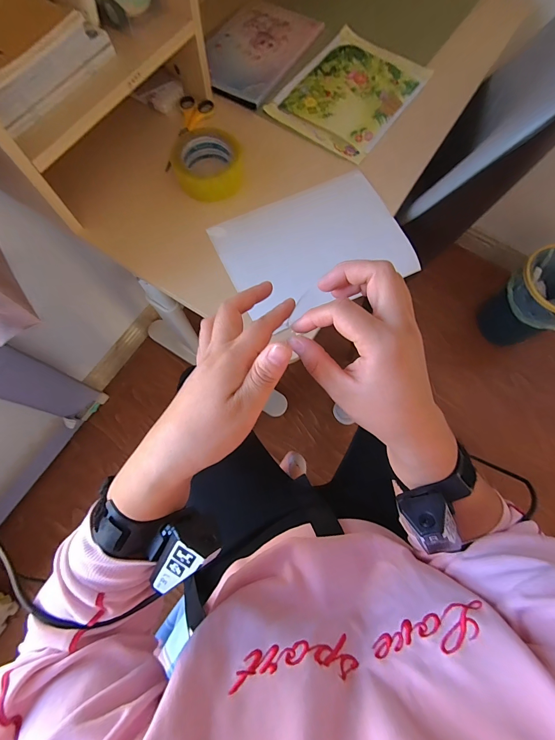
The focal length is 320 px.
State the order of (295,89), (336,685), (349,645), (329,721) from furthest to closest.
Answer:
(295,89), (349,645), (336,685), (329,721)

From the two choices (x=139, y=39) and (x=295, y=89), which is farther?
(x=295, y=89)

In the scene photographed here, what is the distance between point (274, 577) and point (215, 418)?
0.22 m

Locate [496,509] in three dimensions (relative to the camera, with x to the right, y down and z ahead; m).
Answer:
(0.210, 0.133, 0.310)

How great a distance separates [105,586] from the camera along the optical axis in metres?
0.24

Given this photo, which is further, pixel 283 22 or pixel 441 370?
pixel 441 370

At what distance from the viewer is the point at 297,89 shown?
1.944 ft

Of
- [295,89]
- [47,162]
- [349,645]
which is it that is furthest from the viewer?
[295,89]

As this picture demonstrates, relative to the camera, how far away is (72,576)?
24.1cm

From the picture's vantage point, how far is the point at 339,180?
1.760 ft

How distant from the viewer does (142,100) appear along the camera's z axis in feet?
1.89

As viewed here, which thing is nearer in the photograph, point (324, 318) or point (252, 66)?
point (324, 318)

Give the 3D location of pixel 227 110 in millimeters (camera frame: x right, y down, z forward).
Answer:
(-88, -463, 578)

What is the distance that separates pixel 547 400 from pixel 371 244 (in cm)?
102.7

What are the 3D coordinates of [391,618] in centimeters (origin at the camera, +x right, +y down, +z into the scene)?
(9.2, 19.9, 26.0)

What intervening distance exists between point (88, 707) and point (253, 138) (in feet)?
2.34

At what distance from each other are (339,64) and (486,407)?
106.6 cm

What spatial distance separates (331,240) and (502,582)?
481 millimetres

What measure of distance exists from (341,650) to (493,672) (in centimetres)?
10.2

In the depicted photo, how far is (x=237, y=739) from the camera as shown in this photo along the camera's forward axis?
188 mm

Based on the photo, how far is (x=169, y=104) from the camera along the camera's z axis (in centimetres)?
58.0

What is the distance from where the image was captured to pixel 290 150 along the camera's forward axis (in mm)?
554

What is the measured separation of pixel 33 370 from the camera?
82.0 centimetres
